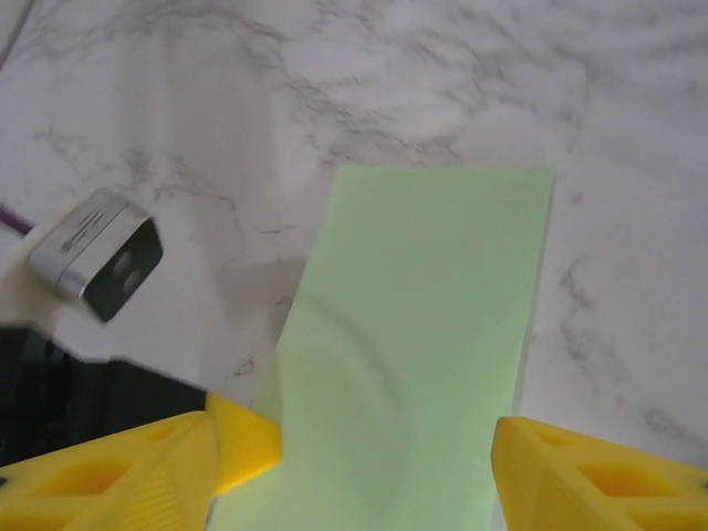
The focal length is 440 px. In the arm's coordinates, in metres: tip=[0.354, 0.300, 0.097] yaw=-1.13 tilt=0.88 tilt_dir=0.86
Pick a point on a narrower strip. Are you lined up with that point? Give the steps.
Narrower strip: at (431, 332)
Where the gripper would land if lowered vertically: (454, 433)
Offset right in the image ≈ -0.006 m
Offset up in the image ≈ 0.038 m
Image right, in the arm's axes = (cos(yaw), sin(yaw)) = (cos(-1.13), sin(-1.13)) = (0.427, -0.904)
Image up, in the arm's axes = (-sin(yaw), cos(yaw)) = (0.904, 0.427)
Move = offset right × image right + offset up × image up = -0.006 × (0.427, -0.904) + 0.038 × (0.904, 0.427) = (0.032, 0.022) m
Target = tip + move = (0.354, 0.300) + (0.032, 0.022) = (0.386, 0.322) m
Length of the move = √(0.032² + 0.022²) = 0.039 m
Lined up (within 0.02 m)? 0.039 ≥ 0.02, so no
